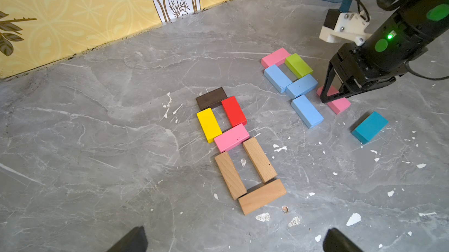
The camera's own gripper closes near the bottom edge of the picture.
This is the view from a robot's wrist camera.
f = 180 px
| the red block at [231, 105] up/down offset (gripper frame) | 3 centimeters down |
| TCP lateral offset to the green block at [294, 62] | 14 centimeters right |
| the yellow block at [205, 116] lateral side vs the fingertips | left |
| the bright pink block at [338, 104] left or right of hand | right |
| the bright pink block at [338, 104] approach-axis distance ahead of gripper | 27 centimeters |
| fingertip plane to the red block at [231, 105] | 28 centimeters |
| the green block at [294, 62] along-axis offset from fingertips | 36 centimeters |
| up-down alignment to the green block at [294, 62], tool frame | 4 centimeters up |
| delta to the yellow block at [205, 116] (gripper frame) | 5 centimeters left; 4 centimeters down; 27 centimeters forward |
